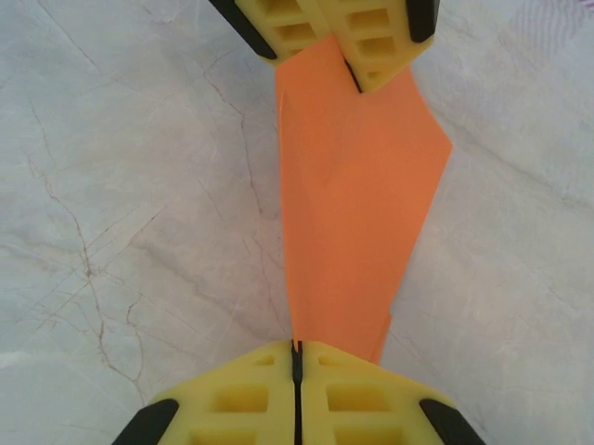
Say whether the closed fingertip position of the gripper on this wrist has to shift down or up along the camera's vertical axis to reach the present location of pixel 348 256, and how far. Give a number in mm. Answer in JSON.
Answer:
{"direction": "up", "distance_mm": 24}

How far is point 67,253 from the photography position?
0.414 feet

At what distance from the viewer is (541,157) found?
0.754ft

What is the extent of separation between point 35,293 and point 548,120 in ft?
1.031

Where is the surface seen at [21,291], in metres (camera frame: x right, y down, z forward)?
(-0.087, 0.022, 0.116)

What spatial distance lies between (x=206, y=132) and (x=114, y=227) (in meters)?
0.063

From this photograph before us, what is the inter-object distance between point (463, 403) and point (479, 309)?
0.042 metres

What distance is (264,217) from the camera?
0.154m

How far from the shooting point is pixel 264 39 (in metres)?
0.101

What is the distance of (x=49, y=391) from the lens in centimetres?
10.4

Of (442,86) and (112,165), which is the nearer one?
(112,165)

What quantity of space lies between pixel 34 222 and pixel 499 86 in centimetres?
29.7

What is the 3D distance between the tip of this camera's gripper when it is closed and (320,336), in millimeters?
23

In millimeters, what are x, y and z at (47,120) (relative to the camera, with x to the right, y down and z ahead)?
(-104, -44, 154)

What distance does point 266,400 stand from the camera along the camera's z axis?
0.064 metres

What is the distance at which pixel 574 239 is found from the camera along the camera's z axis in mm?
195

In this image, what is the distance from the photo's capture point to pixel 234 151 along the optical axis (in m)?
0.170

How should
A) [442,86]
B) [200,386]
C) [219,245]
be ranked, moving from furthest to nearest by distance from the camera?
[442,86] → [219,245] → [200,386]

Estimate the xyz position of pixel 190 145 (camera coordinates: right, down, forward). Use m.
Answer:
(-0.046, -0.036, 0.166)

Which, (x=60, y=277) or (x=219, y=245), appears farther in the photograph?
(x=219, y=245)

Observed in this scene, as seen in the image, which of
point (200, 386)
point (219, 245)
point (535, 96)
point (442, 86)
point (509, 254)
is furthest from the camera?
point (535, 96)

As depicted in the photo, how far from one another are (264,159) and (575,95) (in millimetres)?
276

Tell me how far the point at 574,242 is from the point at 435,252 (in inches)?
3.54

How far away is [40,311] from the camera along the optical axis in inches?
4.51

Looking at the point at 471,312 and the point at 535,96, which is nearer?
the point at 471,312

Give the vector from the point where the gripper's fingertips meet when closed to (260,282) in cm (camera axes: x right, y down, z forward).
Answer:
(-1.4, -1.3, 4.6)

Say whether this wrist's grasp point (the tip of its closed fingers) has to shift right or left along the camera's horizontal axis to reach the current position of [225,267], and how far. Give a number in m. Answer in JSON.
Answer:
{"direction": "left", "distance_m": 0.027}
